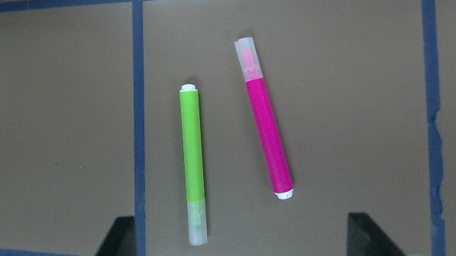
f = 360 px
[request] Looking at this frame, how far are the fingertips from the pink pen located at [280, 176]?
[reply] 0.127 metres
